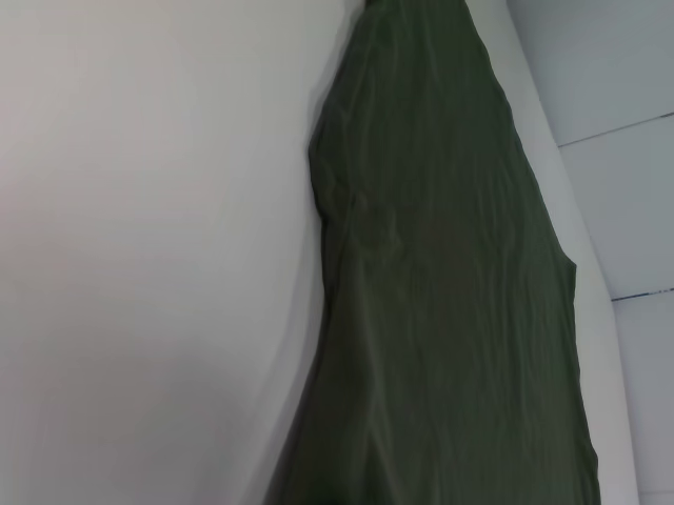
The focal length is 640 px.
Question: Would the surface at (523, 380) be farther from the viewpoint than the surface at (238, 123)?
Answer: yes

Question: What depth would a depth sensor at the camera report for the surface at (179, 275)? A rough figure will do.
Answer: 18 cm

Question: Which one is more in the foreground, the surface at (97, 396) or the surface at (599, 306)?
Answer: the surface at (97, 396)

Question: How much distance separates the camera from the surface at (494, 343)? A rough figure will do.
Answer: 45 cm

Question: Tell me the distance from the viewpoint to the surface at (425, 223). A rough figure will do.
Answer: 37 cm

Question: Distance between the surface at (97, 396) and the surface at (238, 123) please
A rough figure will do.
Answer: 11 cm

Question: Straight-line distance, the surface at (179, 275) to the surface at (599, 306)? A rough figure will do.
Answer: 97 cm

